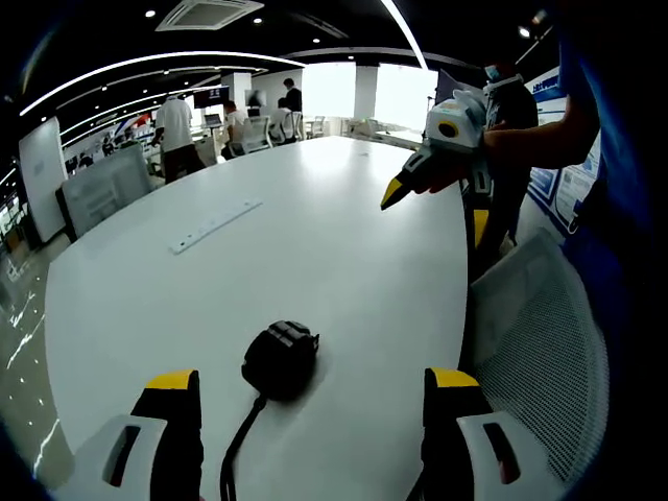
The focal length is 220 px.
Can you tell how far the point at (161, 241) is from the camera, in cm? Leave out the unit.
45.6

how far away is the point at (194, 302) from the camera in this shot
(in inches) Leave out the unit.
12.8

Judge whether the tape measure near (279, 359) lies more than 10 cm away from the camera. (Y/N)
Y

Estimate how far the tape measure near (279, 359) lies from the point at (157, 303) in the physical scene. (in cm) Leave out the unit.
27.9

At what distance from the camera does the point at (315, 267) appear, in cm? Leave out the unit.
40.7

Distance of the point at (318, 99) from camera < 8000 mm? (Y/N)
Y

